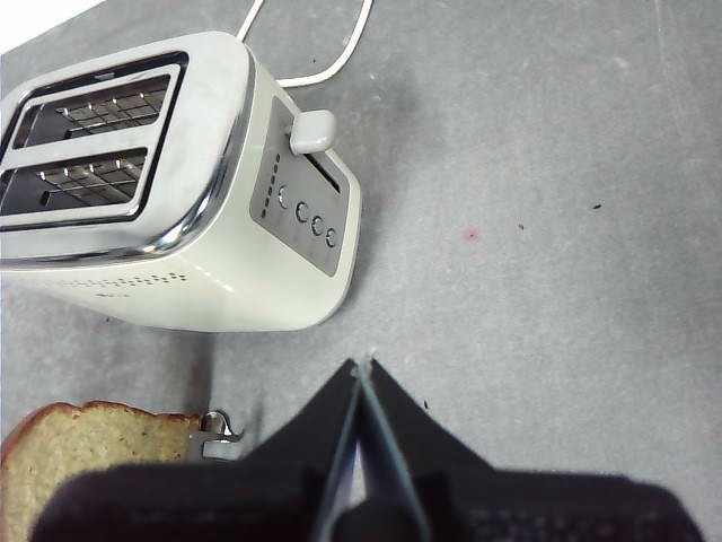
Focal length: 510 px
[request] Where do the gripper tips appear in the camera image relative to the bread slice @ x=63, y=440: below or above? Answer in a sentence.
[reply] The gripper tips appear above the bread slice @ x=63, y=440 in the camera image.
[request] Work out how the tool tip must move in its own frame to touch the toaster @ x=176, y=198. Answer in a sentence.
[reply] The move is 10.0 cm left, 1.1 cm up and 14.5 cm forward.
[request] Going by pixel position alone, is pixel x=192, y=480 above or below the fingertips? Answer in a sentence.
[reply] In the frame, pixel x=192, y=480 is below the fingertips.
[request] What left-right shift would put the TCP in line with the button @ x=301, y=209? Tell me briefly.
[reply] Probably 4.3 cm left.
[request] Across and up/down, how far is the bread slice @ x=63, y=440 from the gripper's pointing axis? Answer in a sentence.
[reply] The sideways and vertical offset from the gripper's axis to the bread slice @ x=63, y=440 is 18.9 cm left and 14.1 cm down.
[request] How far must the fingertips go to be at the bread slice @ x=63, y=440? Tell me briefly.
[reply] Close to 27.5 cm.
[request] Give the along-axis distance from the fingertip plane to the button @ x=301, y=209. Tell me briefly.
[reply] Around 20.4 cm forward.
